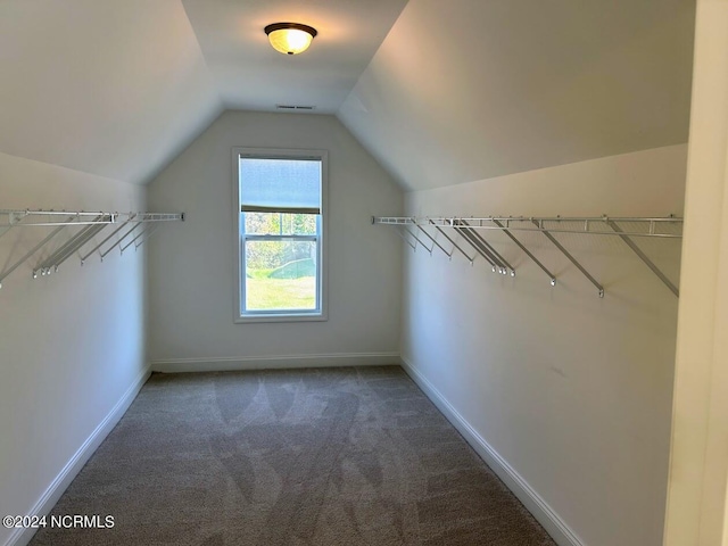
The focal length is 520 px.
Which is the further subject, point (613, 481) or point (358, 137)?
point (358, 137)

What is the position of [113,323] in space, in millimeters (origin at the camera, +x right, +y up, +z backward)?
(-1712, -345, -3582)

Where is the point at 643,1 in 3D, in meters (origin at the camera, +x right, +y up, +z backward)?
(0.72, 0.70, -1.35)

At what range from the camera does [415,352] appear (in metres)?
4.59

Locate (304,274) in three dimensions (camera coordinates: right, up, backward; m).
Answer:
(-0.57, -0.02, -4.98)

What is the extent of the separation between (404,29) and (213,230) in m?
2.80

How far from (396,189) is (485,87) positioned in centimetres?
268

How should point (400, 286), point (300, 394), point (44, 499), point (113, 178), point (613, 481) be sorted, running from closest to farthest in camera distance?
point (613, 481) → point (44, 499) → point (113, 178) → point (300, 394) → point (400, 286)

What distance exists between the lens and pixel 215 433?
3418 mm

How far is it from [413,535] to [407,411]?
148 cm

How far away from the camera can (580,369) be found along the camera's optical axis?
85.1 inches

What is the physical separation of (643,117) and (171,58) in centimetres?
217

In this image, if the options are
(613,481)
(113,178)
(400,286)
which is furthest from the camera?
(400,286)

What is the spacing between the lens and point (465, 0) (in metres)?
1.88

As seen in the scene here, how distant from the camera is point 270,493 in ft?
8.89

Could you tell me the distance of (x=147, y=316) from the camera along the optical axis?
457cm

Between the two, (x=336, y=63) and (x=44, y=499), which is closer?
(x=44, y=499)

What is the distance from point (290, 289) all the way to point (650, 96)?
3.80 metres

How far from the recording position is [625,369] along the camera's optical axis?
1.90m

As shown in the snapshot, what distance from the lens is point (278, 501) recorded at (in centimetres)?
264

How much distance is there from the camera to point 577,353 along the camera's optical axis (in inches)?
86.1

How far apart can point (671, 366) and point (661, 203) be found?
53 cm

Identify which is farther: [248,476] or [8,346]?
[248,476]
